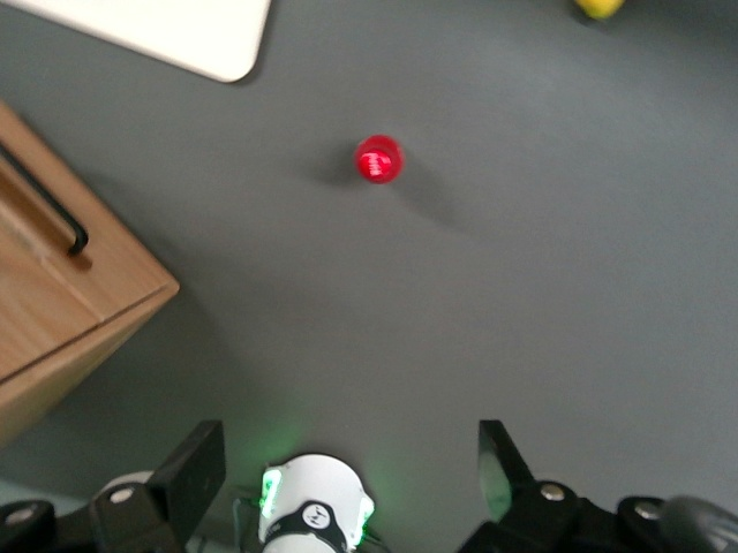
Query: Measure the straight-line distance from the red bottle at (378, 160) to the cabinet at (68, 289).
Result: 36.3 centimeters or so.
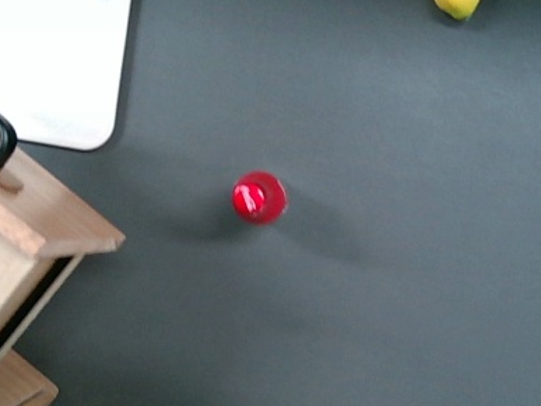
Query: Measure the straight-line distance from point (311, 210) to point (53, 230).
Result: 33.0 centimeters or so.
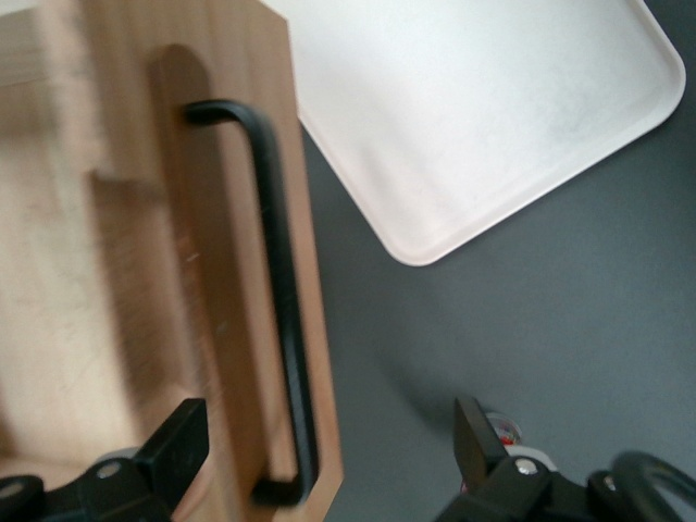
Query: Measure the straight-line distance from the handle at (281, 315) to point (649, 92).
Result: 33.3 centimeters or so.
